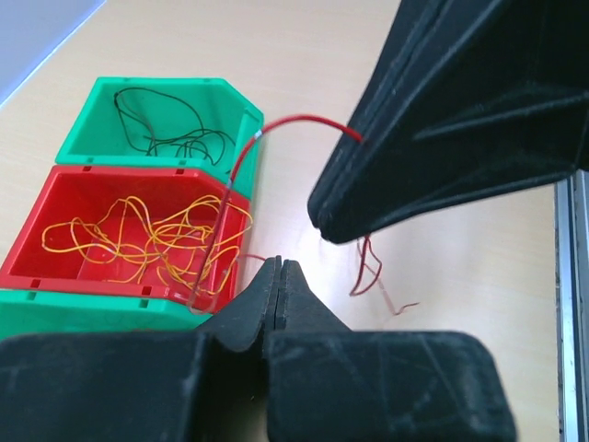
| lens-to-spot at (105, 246) distance | 14.6 inches |
| camera proximity the spot at (311, 80) vs the spot at (381, 183) | the spot at (381, 183) |
| est. distance the spot at (274, 317) to the spot at (369, 283) | 10.7 inches |
| straight-line distance the spot at (537, 263) to the spot at (381, 183) | 13.0 inches |
